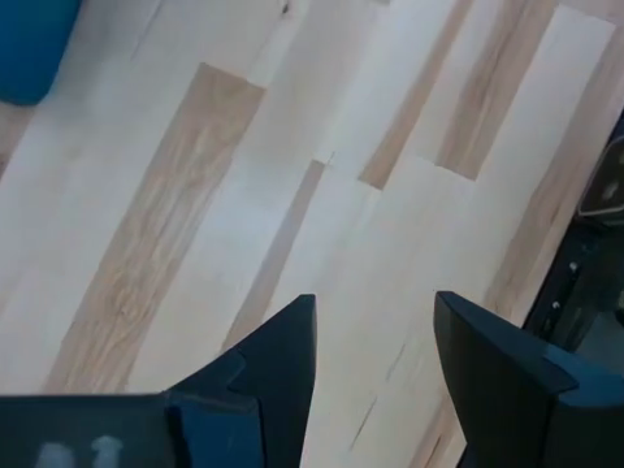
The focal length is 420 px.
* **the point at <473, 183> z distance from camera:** 22.9 cm.
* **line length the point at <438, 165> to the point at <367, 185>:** 4.1 cm.
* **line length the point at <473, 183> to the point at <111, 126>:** 22.0 cm.
